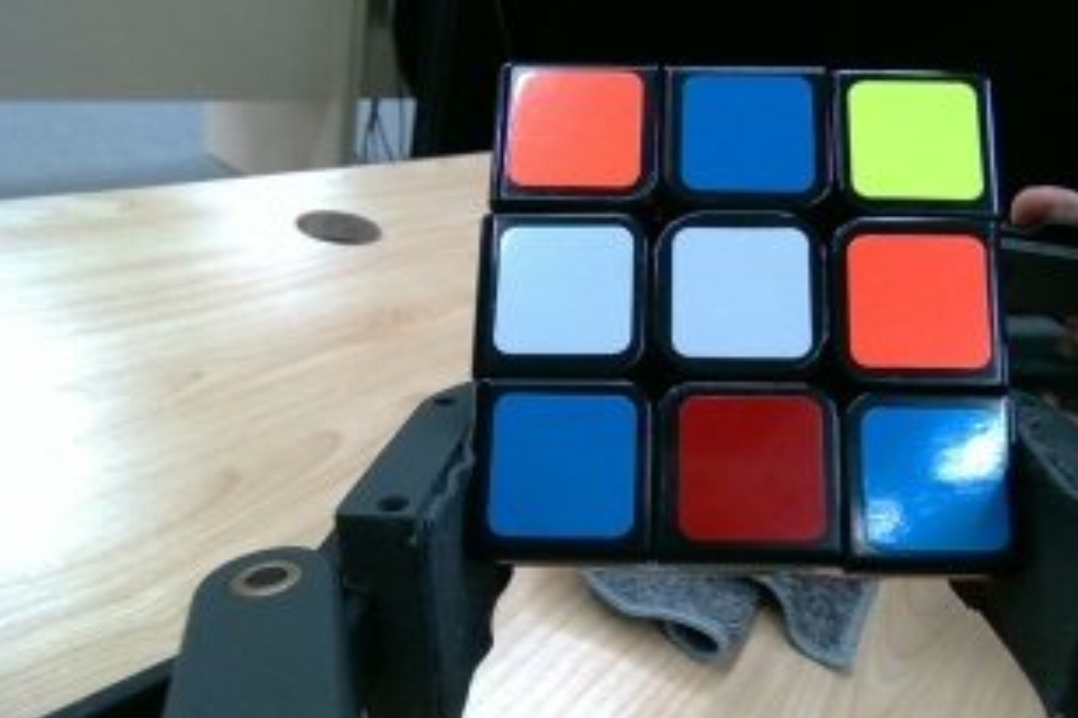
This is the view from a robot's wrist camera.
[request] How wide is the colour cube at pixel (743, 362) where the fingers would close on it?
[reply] Roughly 6.1 cm.
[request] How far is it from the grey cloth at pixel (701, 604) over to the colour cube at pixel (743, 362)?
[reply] 19.1 cm
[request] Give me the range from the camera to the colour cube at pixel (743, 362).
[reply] About 8.8 cm from the camera.
